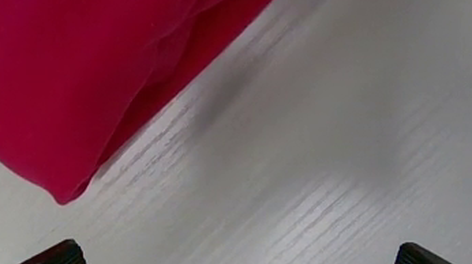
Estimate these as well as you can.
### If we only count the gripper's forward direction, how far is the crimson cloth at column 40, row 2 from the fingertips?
around 5.6 centimeters

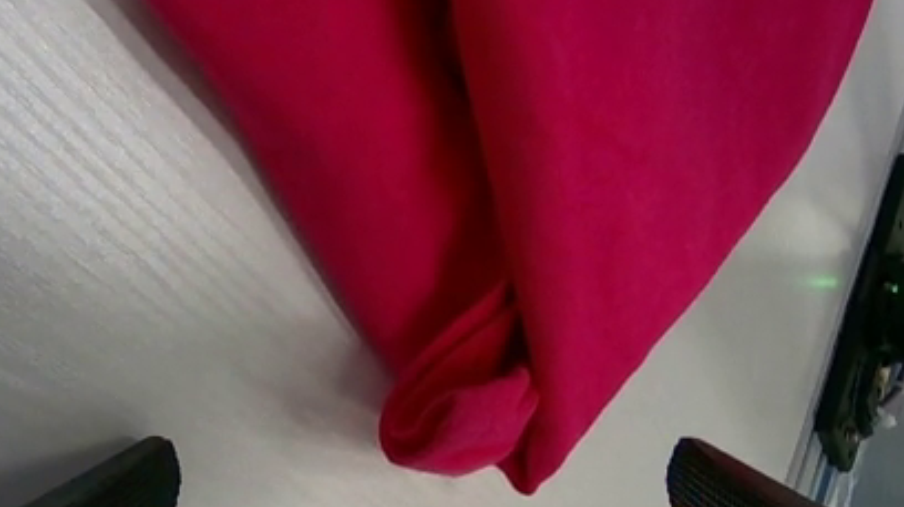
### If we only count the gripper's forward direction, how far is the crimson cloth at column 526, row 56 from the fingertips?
around 5.9 centimeters

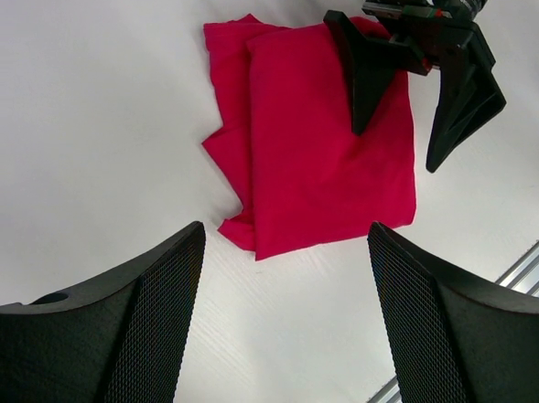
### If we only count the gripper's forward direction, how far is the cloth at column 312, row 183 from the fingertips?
around 15.4 centimeters

